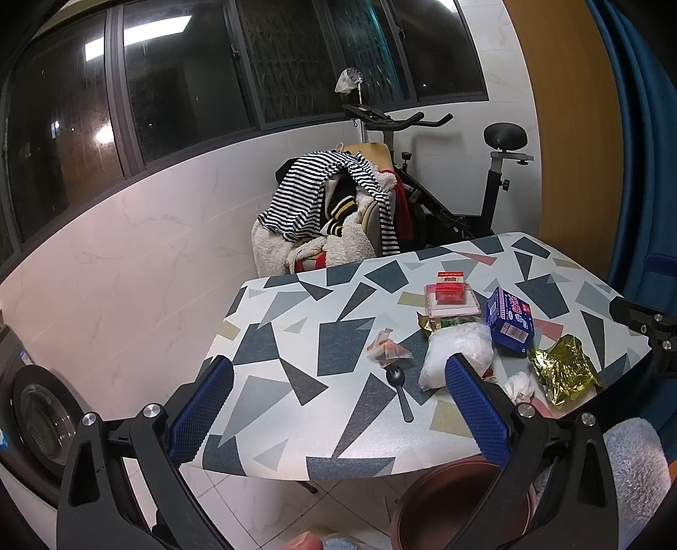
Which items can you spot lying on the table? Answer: Spoon, boxes, plastic bag, gold wrapper, tissue
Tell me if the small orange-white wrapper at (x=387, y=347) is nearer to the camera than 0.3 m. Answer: nope
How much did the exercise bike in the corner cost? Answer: I can't tell its price from a photo.
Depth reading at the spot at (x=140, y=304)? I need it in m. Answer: It's 0.888 m away.
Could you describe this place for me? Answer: It's a tiled room with dark windows, suggesting night outside, and a table with a geometric pattern in the middle. A few packages and wrappers are gathered on one side of the table. An exercise bike and a seat heaped with clothes stand behind it, and a front-loading machine with a round door is off to the left.
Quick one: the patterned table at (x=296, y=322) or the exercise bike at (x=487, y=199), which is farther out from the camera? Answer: The exercise bike is the farther one.
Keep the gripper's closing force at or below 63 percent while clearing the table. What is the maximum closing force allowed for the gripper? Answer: The closing force may go up to 63 percent.
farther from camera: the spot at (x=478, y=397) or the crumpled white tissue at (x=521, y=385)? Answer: The crumpled white tissue at (x=521, y=385).
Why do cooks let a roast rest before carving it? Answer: Resting helps the meat hold on to its juices when it's cut.
